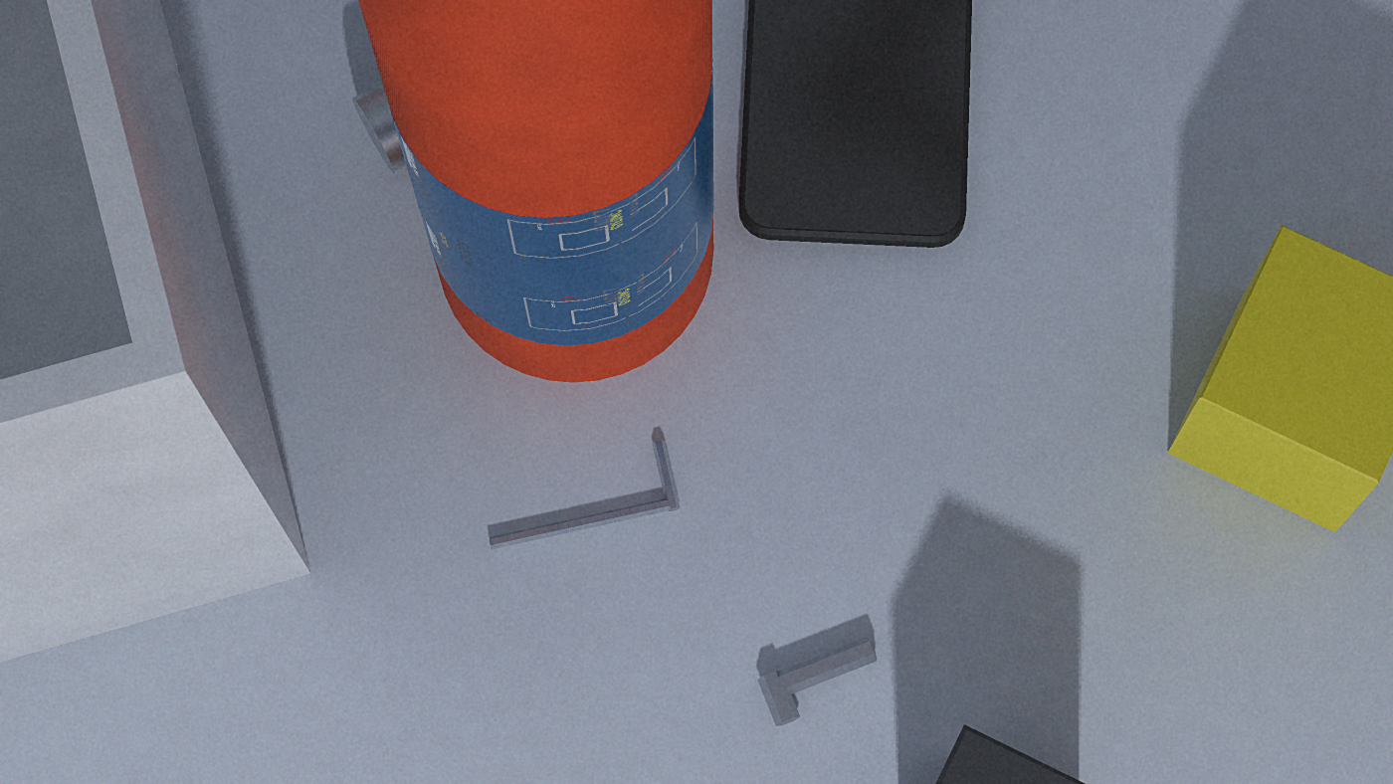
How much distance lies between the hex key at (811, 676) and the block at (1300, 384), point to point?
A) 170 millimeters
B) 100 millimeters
A) 170 millimeters
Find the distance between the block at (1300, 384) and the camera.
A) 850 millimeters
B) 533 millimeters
A) 850 millimeters
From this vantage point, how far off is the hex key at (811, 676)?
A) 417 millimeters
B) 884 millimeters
B) 884 millimeters
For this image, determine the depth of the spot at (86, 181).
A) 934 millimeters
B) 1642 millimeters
A) 934 millimeters
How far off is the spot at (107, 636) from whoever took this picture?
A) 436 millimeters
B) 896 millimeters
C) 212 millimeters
B) 896 millimeters
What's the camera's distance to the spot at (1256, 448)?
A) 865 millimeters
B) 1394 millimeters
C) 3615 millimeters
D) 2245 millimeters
A) 865 millimeters
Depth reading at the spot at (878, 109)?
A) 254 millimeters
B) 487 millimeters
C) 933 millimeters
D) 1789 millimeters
C) 933 millimeters
